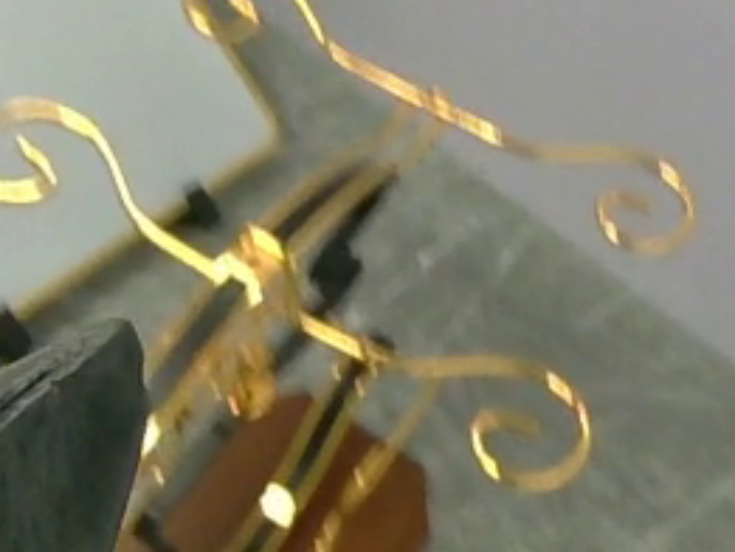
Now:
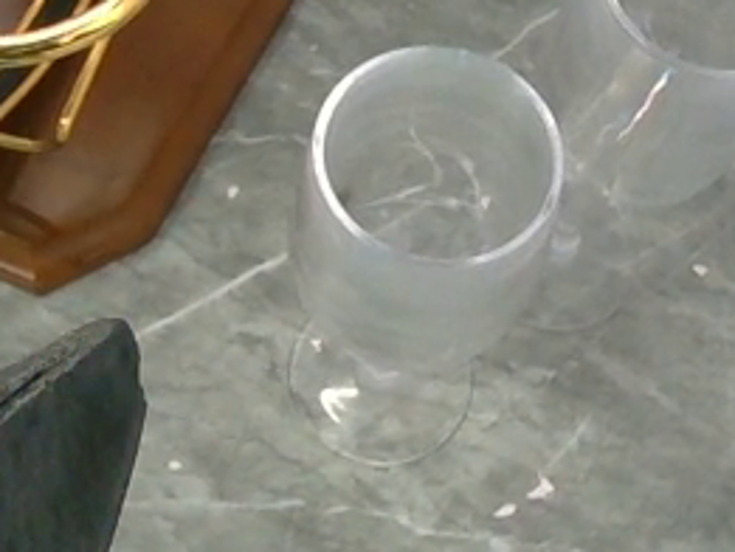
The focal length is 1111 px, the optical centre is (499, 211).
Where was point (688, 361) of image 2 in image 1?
out of view
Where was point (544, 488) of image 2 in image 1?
out of view
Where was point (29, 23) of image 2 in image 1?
out of view
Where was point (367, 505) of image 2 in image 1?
out of view
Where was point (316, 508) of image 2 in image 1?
out of view
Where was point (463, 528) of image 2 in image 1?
out of view
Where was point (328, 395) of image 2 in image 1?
out of view
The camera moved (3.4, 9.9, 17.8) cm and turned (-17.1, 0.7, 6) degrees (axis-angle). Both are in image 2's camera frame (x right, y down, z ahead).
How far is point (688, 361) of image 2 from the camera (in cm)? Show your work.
Same point in image 1: out of view, so can't triangulate
Depth by eye ≈ 43.9 cm
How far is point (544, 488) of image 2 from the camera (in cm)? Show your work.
Same point in image 1: out of view, so can't triangulate
Depth by eye ≈ 40.7 cm
